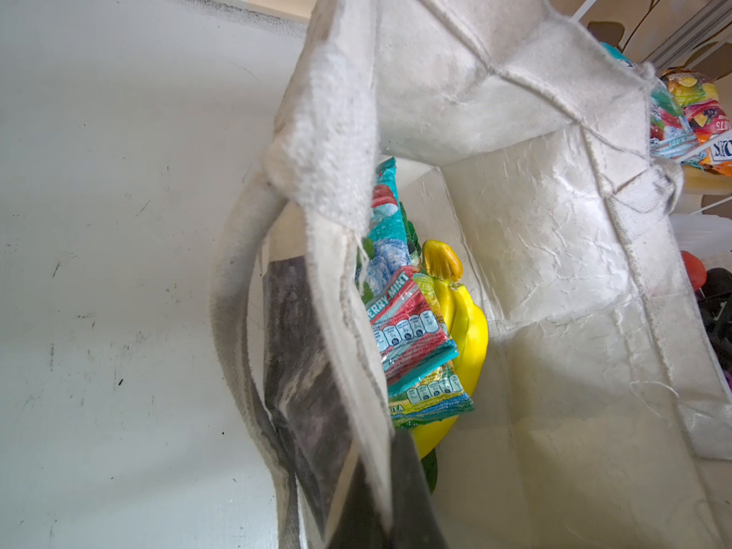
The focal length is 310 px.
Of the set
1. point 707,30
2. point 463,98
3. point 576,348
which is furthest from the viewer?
point 707,30

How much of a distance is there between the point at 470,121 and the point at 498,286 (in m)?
0.15

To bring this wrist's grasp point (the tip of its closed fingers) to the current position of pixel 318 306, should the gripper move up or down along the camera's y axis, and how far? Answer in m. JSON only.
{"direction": "up", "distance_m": 0.044}

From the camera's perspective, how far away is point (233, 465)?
0.901ft

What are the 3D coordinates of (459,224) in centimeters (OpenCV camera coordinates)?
(8.9, -4.4, 28.4)

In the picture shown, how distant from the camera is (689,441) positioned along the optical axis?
167 mm

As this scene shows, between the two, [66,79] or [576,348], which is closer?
[576,348]

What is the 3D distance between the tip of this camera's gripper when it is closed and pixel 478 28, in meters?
0.15

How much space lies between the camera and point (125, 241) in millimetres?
305

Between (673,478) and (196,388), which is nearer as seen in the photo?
(673,478)

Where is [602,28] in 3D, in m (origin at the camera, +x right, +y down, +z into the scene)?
(0.463, -0.450, 0.562)

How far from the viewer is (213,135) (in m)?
0.37

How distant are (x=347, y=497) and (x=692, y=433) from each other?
231 millimetres

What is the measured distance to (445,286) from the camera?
0.853ft

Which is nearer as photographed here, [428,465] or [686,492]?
[686,492]

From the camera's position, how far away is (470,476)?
0.27m

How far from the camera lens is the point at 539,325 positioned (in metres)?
0.26

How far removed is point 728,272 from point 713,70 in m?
0.40

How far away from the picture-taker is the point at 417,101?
157mm

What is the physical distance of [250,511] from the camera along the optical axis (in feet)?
0.88

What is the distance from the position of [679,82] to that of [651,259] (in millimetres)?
381

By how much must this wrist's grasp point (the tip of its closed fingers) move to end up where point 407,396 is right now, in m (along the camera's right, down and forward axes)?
(0.020, 0.019, 0.093)

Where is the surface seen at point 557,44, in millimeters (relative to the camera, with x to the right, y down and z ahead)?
(80, -89, 121)

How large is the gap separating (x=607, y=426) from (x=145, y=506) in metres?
0.35

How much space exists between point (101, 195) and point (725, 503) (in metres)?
0.51

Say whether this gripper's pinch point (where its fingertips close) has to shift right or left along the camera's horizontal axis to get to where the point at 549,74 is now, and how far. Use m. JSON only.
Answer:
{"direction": "right", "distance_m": 0.077}

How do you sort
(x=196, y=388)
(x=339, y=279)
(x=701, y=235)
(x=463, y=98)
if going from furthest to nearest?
(x=701, y=235)
(x=196, y=388)
(x=463, y=98)
(x=339, y=279)
